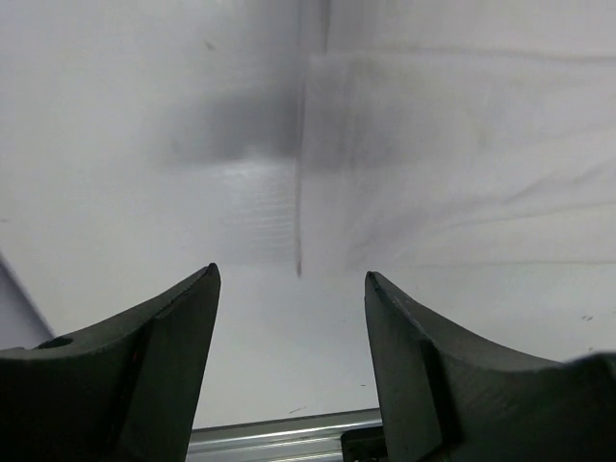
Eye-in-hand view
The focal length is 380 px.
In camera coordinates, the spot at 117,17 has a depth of 6.6 in.
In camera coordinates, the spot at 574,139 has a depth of 8.2 in.
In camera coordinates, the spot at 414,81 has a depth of 7.3 in.
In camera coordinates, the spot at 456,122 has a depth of 7.8 in.
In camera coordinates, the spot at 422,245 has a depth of 9.5 in.
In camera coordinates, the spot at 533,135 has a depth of 8.1 in.
